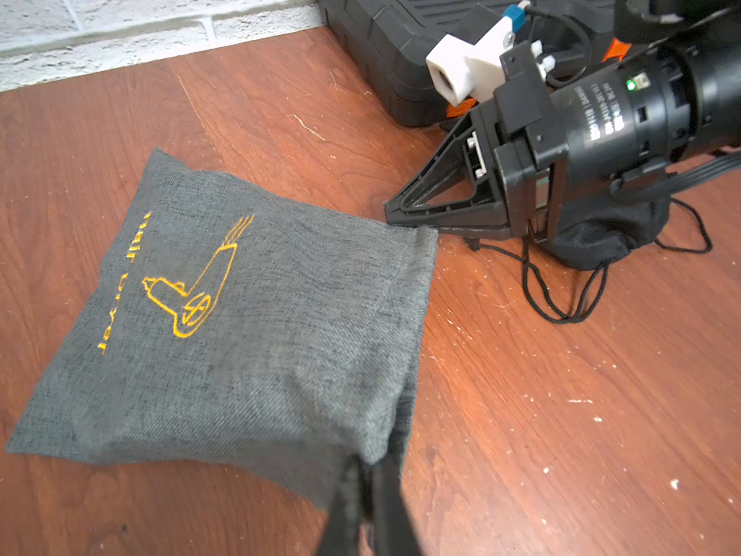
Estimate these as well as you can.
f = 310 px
Is the black bag at pixel (605, 236) sitting left or right of the fingertips?
Right
how far is the black bag at pixel (605, 236) in front of gripper along the direction its pointing
~189 mm
To aim straight at the black bag at pixel (605, 236), how far up or down in the gripper's frame should the gripper travel?
5 mm up
